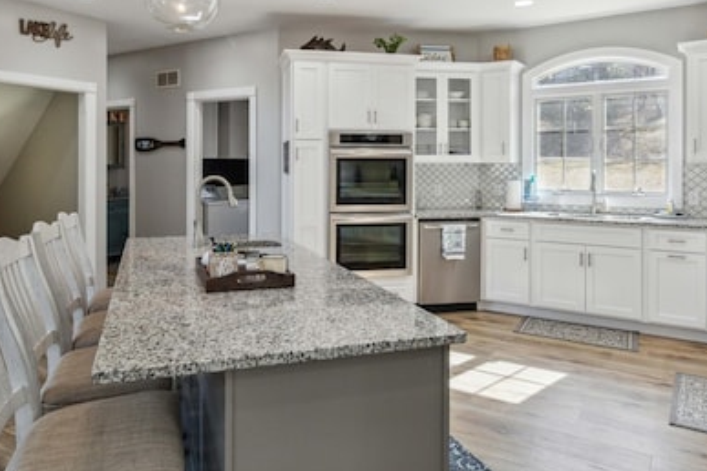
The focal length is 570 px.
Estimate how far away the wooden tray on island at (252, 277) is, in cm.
195.6
